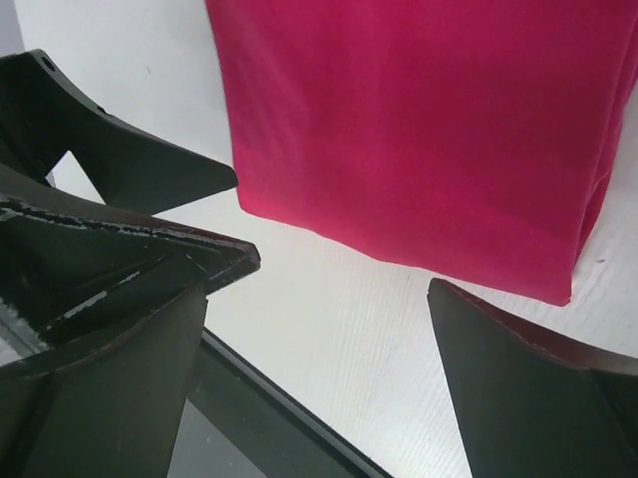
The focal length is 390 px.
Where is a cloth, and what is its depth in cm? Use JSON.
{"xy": [440, 134], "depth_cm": 21.2}
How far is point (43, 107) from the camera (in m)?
0.199
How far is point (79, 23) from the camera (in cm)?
41.2
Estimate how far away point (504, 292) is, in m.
0.222
